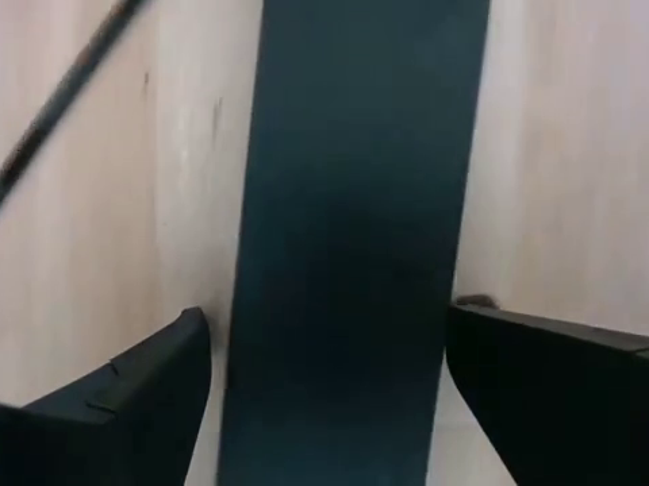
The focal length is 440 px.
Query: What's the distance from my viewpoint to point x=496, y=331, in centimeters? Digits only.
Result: 9.0
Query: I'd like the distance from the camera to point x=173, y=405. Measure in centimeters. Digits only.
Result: 7.4
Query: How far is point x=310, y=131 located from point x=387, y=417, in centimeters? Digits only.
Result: 7.3
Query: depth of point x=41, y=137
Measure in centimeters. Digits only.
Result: 10.7
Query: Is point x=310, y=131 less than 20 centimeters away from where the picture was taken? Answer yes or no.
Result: Yes.
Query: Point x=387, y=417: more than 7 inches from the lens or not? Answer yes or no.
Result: No.
